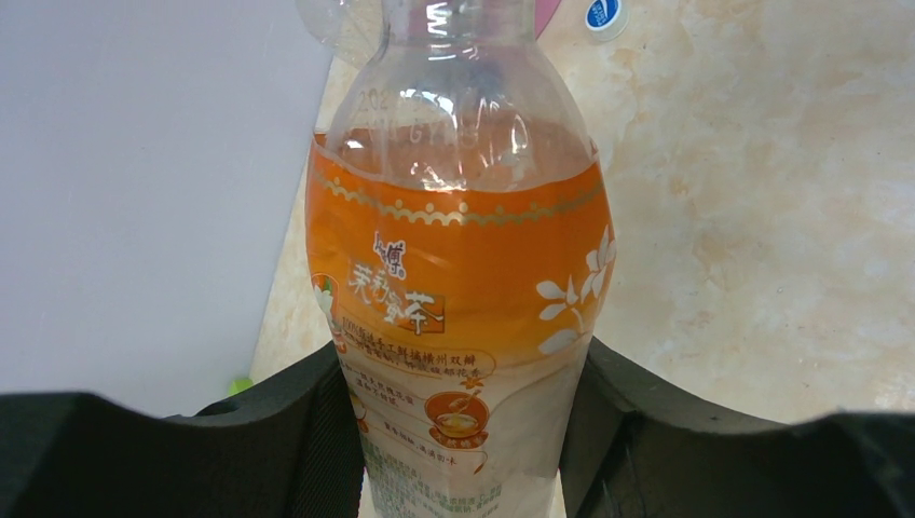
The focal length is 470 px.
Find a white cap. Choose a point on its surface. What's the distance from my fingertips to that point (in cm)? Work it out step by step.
Where the fingertips would meet: pixel (465, 319), depth ≈ 14.9 cm
White cap: pixel (601, 21), depth ≈ 34.9 cm
Ahead = object depth − fingertip depth = 34.9 − 14.9 = 20.0 cm
Right of the fingertips ≈ 10.3 cm
Down from the fingertips ≈ -19.9 cm
Straight-line distance = √(ahead² + right² + down²) = √(20.0² + 10.3² + (-19.9)²) = 30.0 cm
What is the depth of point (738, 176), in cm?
28.7
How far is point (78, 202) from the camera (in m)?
0.478
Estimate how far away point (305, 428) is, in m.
0.073
